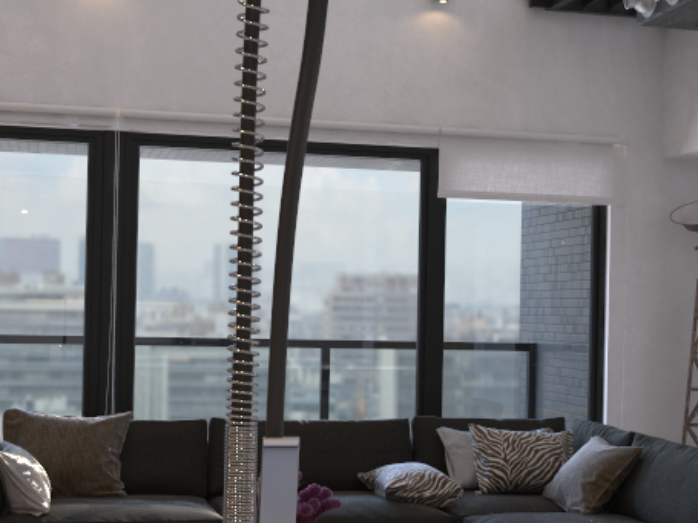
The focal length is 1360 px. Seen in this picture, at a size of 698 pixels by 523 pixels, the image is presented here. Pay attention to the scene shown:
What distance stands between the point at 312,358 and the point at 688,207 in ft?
6.98

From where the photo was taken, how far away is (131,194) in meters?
6.71

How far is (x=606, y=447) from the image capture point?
578 cm

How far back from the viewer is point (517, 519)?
539 centimetres

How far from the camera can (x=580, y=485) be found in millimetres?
5684

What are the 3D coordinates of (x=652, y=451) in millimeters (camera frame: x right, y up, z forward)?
(1266, -793, 5605)

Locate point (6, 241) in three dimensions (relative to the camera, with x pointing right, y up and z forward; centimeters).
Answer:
(-164, 9, 661)

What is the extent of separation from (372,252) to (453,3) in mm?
1350

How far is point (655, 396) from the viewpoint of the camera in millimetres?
7214

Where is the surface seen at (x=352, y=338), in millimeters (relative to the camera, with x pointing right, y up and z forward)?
(17, -393, 6958)

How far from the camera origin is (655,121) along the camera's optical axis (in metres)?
7.27

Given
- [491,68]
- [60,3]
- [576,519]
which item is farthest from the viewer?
[491,68]

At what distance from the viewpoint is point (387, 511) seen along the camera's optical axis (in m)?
5.69

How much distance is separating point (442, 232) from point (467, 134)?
52cm

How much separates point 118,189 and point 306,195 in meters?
0.94

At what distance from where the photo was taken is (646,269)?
285 inches

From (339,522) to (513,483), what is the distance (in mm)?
923

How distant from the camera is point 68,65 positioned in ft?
21.7

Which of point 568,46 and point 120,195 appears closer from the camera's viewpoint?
point 120,195

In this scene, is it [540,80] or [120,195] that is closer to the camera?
[120,195]

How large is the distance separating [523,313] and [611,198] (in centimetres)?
77

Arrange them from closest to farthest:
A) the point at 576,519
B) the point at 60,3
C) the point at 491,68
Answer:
the point at 576,519
the point at 60,3
the point at 491,68

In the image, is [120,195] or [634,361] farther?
[634,361]
